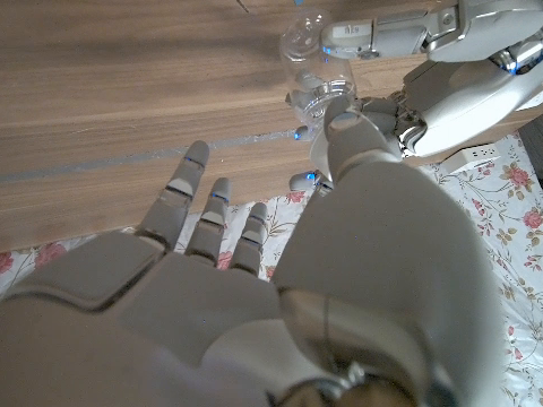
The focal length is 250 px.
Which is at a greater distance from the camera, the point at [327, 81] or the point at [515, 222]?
The point at [515, 222].

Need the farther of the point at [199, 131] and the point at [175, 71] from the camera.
The point at [199, 131].

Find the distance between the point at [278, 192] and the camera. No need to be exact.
Around 66 cm.

